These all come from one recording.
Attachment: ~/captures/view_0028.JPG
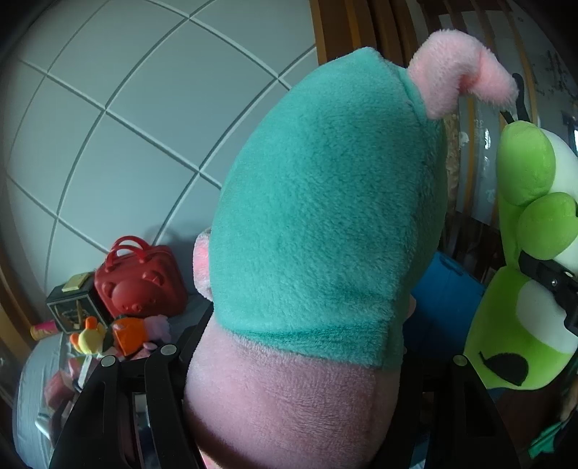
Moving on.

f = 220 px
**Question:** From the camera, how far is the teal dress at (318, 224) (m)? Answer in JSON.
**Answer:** {"estimate_m": 0.053}

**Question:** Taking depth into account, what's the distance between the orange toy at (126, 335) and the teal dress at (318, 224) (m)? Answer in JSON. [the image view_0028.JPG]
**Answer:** {"estimate_m": 0.629}

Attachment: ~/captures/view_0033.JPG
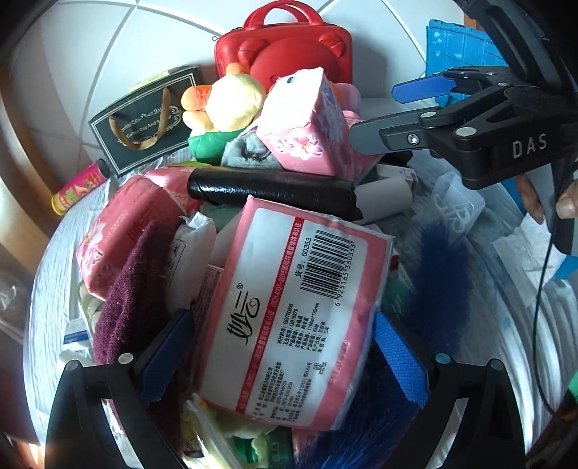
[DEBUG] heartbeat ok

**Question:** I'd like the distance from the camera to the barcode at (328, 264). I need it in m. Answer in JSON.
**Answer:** {"estimate_m": 0.101}

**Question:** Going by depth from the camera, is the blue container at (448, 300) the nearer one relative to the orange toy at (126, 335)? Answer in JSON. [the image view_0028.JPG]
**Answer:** {"estimate": true}

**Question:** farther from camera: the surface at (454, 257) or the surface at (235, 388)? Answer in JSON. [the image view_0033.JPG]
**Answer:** {"estimate": "surface at (454, 257)"}

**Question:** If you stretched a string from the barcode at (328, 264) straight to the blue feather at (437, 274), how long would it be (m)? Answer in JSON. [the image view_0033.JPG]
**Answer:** {"estimate_m": 0.179}

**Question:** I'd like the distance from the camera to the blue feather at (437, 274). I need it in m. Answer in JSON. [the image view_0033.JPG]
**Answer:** {"estimate_m": 0.201}

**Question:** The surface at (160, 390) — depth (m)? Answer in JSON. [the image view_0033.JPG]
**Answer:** {"estimate_m": 0.062}

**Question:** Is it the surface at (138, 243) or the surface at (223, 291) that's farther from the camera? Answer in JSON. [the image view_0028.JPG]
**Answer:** {"estimate": "surface at (138, 243)"}

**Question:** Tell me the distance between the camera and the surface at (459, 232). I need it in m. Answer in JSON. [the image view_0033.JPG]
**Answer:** {"estimate_m": 0.192}

